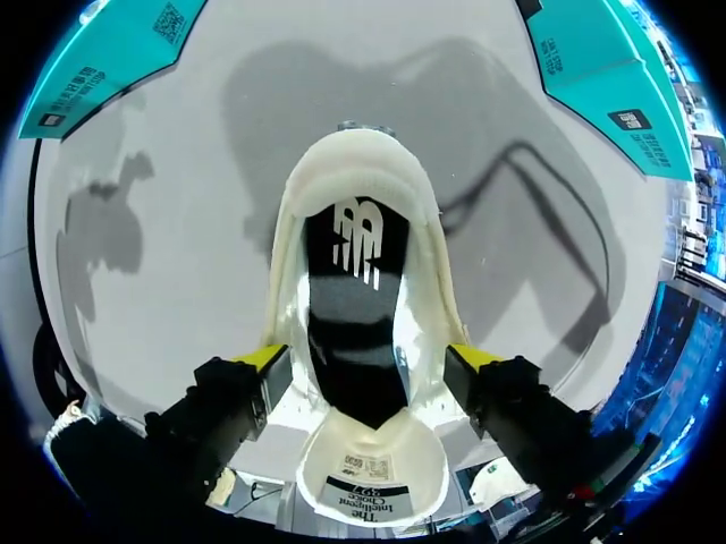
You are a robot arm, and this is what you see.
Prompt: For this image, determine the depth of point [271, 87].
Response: 14.8 centimeters

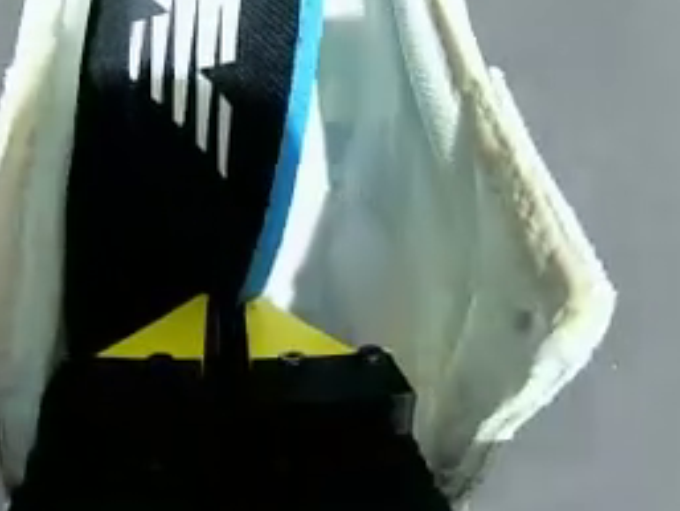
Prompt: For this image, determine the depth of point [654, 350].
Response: 21.7 centimeters

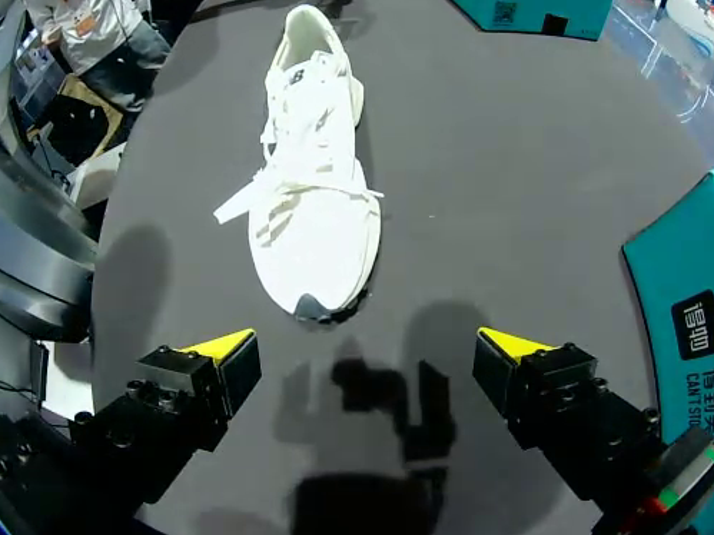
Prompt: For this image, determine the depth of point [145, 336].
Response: 25.6 centimeters

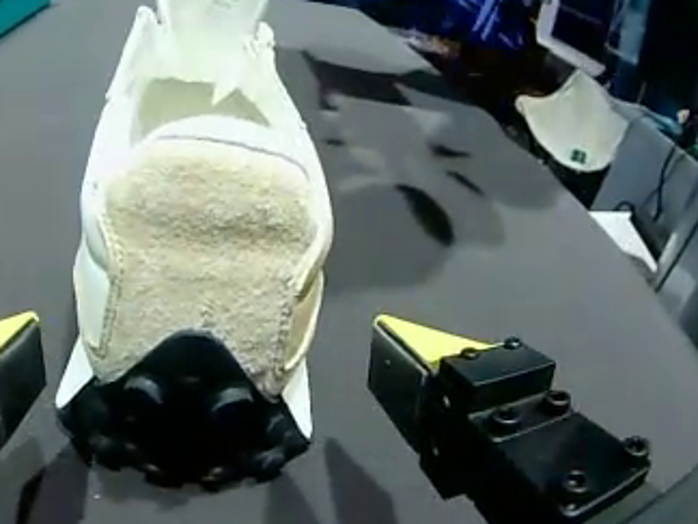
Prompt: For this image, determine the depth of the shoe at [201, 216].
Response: 9.0 centimeters

